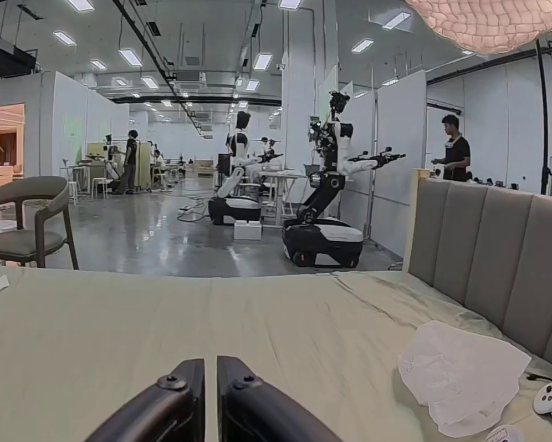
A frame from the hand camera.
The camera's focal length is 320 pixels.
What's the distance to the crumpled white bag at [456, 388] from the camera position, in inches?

The crumpled white bag at [456, 388] sits about 16.4 inches away.

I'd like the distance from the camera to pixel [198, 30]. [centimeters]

I'd estimate 687.8 centimeters.

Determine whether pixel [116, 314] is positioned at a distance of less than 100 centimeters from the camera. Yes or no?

Yes.

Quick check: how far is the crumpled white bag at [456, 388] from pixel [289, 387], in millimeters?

Somewhere around 285 millimeters.

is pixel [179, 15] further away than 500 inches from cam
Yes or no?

No.

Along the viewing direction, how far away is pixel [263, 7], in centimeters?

I'd estimate 587.7 centimeters.

